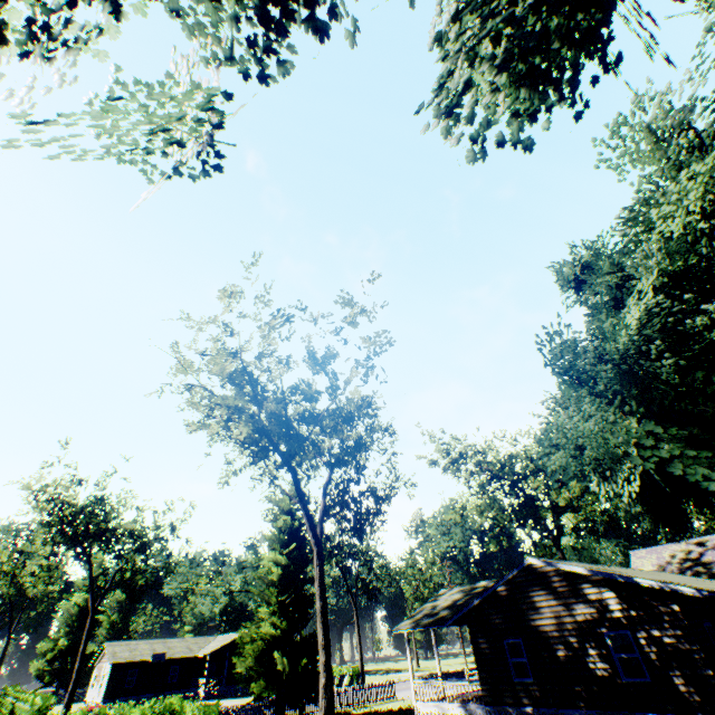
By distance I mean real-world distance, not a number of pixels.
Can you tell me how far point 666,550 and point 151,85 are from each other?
6618 centimetres

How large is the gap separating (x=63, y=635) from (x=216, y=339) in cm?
8247

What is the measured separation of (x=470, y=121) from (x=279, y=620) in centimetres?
3197

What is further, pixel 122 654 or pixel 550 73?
pixel 122 654

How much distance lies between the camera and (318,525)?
68.6 ft

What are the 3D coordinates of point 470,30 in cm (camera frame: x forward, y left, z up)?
(813, -258, 743)

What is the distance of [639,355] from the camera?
17.7 meters

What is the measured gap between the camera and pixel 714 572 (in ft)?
130

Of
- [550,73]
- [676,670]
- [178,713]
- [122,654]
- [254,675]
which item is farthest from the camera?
[122,654]

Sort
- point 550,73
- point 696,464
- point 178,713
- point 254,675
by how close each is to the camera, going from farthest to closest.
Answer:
point 254,675 > point 178,713 > point 696,464 > point 550,73

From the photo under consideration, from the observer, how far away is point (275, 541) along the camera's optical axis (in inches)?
1208

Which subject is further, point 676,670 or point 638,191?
point 638,191

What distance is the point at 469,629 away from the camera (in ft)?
64.8

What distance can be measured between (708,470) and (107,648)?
2578 inches

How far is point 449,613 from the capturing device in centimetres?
2158

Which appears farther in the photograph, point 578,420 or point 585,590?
point 578,420

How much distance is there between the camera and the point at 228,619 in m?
65.1

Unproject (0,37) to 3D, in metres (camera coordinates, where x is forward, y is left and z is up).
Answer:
(5.04, 5.04, 4.52)

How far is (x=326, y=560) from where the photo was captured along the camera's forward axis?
54656mm

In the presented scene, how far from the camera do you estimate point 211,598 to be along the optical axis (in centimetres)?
6744

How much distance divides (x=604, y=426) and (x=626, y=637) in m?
13.1

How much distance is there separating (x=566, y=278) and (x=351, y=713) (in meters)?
35.4

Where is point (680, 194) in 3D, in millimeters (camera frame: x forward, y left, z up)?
(17391, -15733, 7907)
